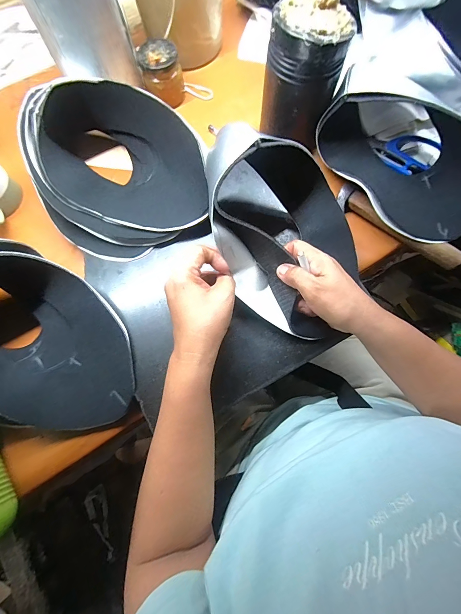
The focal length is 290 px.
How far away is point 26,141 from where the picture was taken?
1.195ft

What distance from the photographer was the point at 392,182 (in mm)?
397

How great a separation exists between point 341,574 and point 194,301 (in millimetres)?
235

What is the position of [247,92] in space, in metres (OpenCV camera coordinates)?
(0.027, -0.345, 0.468)

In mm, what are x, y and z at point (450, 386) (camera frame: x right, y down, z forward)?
(225, 81, 297)

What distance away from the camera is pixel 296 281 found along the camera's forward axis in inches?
12.21

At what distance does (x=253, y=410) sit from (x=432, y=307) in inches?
22.51

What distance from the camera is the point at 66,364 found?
361 millimetres

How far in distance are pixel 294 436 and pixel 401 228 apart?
30.2 cm

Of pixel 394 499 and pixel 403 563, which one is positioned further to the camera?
pixel 394 499

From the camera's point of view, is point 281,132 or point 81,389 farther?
point 281,132

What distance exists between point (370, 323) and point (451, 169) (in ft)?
0.854

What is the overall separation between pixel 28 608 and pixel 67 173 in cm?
90.6

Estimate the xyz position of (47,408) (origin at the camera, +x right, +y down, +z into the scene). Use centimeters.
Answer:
(-22.0, 12.2, 35.0)

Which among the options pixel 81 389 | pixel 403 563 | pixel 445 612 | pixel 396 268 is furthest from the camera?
pixel 396 268

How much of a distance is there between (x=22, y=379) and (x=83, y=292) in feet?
0.412

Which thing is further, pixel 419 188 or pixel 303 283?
pixel 419 188

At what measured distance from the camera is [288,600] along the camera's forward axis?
0.630 ft

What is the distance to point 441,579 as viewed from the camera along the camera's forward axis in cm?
17.6

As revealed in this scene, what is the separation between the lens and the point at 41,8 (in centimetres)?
33.0

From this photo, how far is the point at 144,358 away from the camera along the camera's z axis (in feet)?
1.187

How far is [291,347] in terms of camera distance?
360 millimetres

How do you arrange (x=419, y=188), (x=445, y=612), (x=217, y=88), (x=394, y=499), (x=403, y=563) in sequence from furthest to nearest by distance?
(x=217, y=88), (x=419, y=188), (x=394, y=499), (x=403, y=563), (x=445, y=612)
